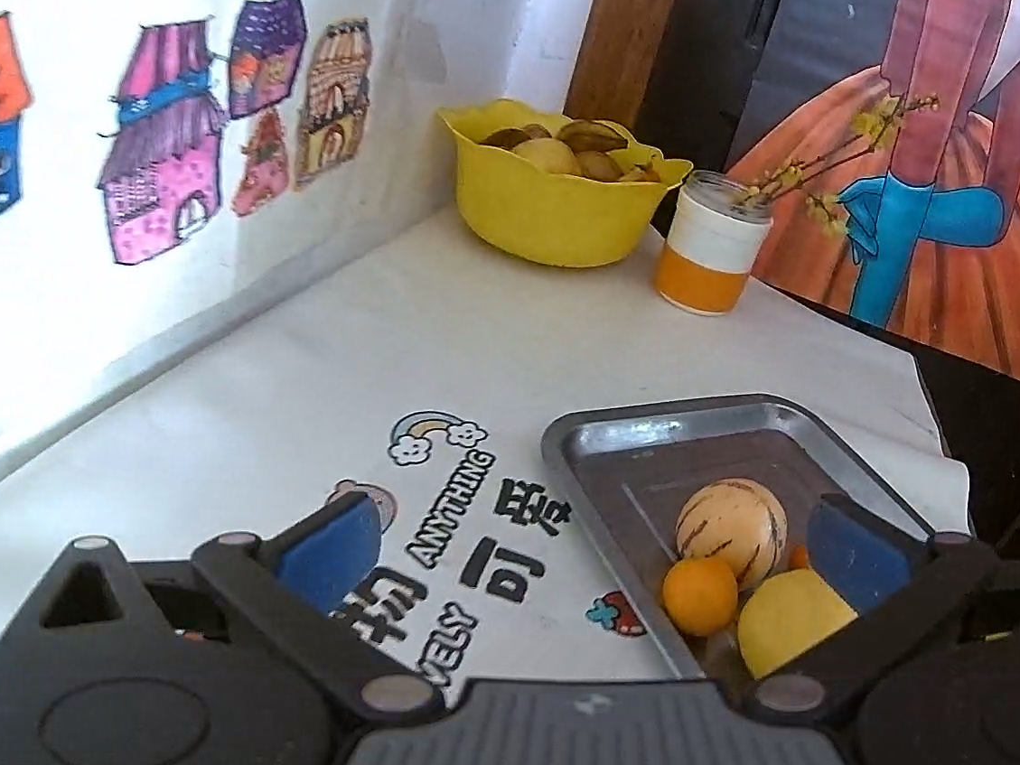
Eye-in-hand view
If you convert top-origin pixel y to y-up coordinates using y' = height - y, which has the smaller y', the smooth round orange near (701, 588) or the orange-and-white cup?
The smooth round orange.
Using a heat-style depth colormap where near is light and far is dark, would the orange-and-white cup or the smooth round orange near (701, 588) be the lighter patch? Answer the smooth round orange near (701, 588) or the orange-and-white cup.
The smooth round orange.
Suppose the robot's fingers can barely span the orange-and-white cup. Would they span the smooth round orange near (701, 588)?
Yes.
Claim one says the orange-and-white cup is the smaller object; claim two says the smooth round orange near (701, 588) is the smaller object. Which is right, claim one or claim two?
Claim two.
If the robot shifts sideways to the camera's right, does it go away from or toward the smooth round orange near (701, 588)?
Toward.
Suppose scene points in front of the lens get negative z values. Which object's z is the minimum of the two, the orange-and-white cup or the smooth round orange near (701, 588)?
The orange-and-white cup.
